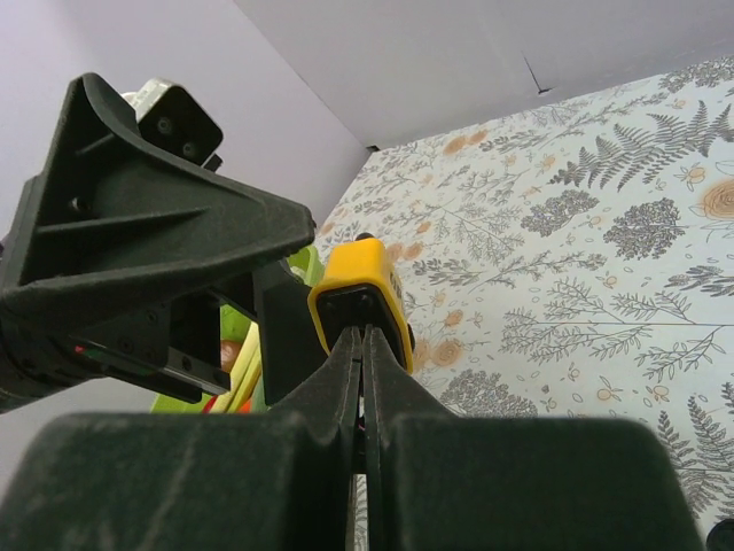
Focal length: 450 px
Operator: Given the point at [463, 23] and the point at [367, 251], return the one farther from the camera.
Robot: The point at [463, 23]
Operator: is the point at [673, 202] more distant from the lens than the point at [531, 125]
Robot: No
Operator: Is the point at [203, 130] out past 40 centimetres from the camera?
Robot: No
Operator: Compared with the point at [643, 208], is the point at [180, 335] closer to the camera?
Robot: Yes
